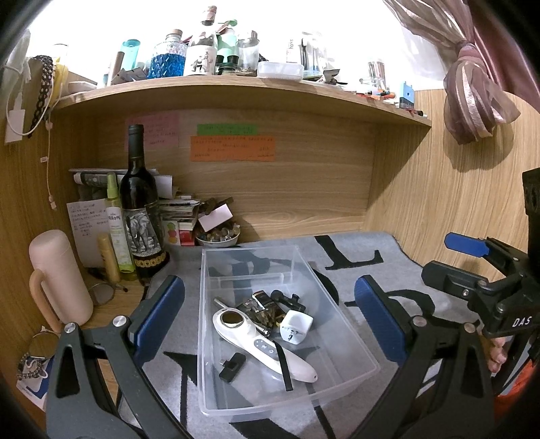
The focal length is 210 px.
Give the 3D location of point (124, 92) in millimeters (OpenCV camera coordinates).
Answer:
(-207, -180, 198)

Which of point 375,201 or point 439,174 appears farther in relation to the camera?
point 375,201

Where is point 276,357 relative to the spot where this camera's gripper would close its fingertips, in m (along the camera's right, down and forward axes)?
(0.008, 0.129, 0.074)

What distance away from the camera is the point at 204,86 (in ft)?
0.787

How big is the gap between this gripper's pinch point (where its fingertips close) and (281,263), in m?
0.240

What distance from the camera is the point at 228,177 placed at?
50.0 centimetres

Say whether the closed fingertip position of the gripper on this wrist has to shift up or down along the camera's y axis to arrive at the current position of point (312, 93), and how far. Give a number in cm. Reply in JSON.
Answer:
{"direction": "up", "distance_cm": 22.6}

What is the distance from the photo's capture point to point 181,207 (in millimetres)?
380

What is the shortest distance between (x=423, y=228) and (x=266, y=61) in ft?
1.589

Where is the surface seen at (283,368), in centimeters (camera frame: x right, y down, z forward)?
(1.5, 16.9, 19.0)

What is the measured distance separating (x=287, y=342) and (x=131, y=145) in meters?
0.379

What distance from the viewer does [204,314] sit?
204 millimetres

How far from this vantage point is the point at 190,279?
0.360 meters

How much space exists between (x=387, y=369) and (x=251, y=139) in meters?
0.529

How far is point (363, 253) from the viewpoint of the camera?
19.06 inches

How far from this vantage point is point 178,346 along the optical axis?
0.220 metres

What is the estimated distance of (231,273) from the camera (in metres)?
0.350

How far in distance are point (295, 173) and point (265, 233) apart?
0.185m

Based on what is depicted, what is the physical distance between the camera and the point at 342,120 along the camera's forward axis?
0.510 m

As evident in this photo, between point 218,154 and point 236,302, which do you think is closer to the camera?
point 236,302

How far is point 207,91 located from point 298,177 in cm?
33.6

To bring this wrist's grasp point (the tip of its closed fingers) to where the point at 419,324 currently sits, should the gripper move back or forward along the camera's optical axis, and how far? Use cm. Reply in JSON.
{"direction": "back", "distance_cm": 7.1}

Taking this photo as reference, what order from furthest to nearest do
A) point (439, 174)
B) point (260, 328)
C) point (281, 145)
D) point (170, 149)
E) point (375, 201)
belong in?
point (375, 201), point (281, 145), point (170, 149), point (439, 174), point (260, 328)

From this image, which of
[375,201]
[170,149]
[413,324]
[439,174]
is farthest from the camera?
[375,201]

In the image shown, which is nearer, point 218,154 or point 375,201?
point 218,154

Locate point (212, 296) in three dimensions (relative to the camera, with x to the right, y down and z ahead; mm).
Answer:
(-97, 131, 323)

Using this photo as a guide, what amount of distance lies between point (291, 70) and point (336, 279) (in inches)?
14.84
